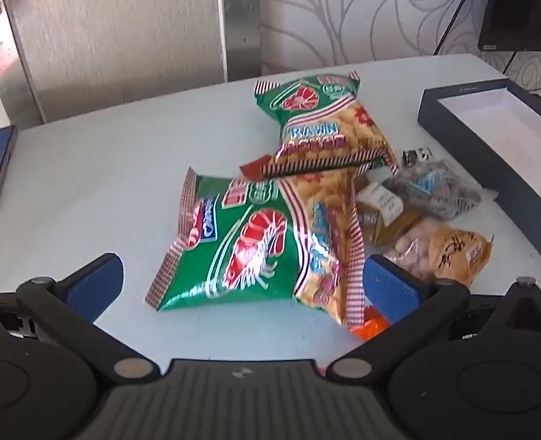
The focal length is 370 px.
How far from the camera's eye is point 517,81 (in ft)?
2.654

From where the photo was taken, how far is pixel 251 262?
0.205 m

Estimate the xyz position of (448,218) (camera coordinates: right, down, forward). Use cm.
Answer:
(15.4, 0.3, 29.4)

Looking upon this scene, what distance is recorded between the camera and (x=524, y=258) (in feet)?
0.863

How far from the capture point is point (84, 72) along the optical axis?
429 mm

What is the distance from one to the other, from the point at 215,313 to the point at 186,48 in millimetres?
375

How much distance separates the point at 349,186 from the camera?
0.759ft

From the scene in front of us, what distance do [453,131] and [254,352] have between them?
11.09 inches

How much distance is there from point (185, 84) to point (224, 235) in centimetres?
36.3

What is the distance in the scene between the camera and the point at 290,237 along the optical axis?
0.661 feet

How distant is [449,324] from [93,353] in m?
0.082

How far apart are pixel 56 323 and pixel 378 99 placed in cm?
43.0

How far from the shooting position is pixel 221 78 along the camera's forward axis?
0.508 metres

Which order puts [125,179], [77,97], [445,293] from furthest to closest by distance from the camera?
[77,97] > [125,179] > [445,293]

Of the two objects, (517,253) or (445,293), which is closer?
(445,293)

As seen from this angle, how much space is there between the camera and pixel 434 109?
1.158 feet

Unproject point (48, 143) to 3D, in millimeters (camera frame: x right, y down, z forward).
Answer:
(-254, -81, 363)

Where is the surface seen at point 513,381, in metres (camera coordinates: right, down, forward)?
(0.046, 0.032, 0.054)

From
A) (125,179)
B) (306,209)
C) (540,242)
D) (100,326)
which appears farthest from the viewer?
(125,179)

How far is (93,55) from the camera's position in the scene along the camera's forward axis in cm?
41.7

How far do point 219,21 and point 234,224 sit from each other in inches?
14.15

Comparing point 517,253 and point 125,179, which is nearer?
point 517,253

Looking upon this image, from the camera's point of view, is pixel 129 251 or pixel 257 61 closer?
pixel 129 251
